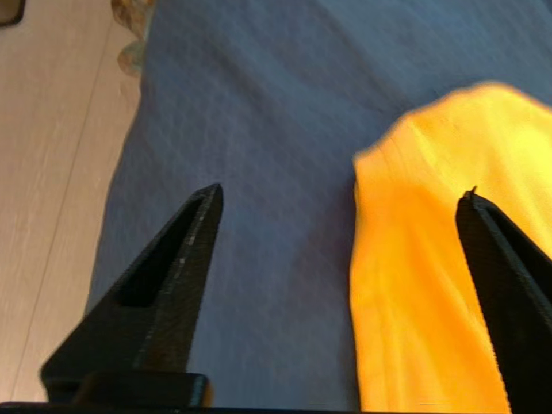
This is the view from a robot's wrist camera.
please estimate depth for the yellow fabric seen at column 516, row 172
17 cm.
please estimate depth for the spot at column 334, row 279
17 cm.
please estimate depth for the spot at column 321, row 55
18 cm.
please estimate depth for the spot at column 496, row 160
17 cm.
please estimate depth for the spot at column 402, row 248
17 cm.
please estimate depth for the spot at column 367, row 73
18 cm.
